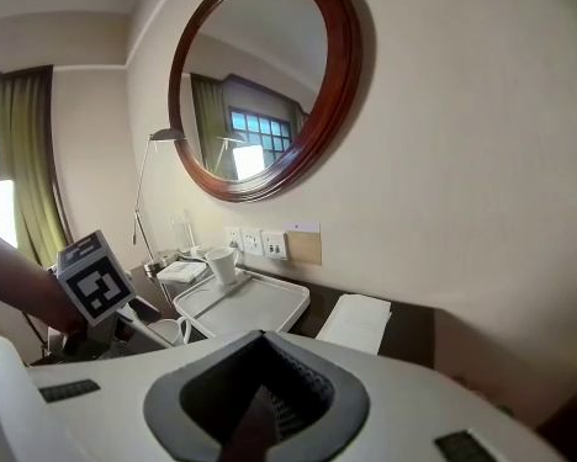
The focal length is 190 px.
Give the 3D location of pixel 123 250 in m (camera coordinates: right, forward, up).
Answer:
(-1.209, 1.060, -0.143)

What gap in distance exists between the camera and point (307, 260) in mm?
516

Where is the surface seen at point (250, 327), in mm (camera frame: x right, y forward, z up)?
(-76, 358, -203)

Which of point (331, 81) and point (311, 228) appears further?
point (311, 228)

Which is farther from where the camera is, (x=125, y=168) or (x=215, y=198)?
(x=125, y=168)

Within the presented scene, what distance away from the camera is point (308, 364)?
0.072 metres

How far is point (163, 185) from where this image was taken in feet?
2.990

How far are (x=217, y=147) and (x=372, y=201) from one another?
1.668ft

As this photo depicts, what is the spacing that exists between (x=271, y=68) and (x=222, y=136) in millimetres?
259

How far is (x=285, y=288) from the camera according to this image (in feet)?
1.564

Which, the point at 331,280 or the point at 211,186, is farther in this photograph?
the point at 211,186

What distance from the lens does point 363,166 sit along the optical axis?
369 mm

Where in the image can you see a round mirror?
(264, 77)

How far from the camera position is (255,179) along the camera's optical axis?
509 mm

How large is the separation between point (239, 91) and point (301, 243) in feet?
1.554

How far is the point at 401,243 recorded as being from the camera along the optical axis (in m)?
0.368

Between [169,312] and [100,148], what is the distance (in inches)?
52.48

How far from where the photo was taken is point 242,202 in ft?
1.944
